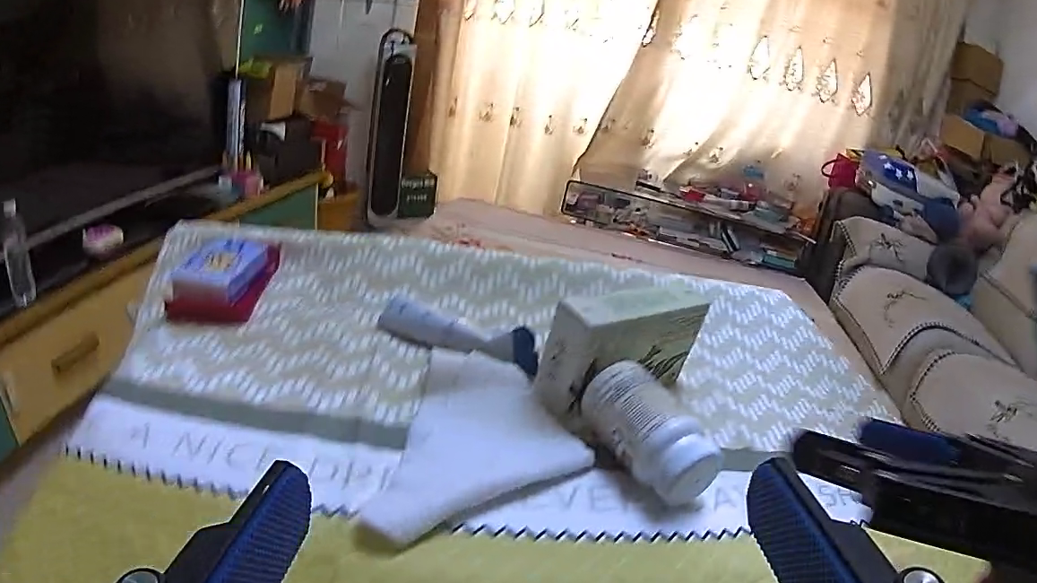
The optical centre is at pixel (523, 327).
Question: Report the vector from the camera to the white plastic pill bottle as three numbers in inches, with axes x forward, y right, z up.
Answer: (10.7, 2.6, -2.5)

